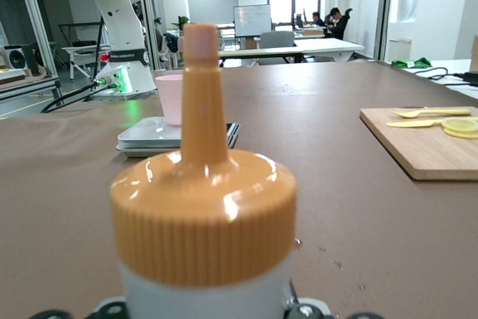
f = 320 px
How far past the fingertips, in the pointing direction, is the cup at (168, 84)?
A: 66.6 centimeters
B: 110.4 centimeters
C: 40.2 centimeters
C
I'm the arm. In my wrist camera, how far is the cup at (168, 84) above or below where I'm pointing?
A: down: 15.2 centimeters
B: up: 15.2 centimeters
B
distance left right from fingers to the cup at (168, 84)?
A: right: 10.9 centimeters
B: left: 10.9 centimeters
B
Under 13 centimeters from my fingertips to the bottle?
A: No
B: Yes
B
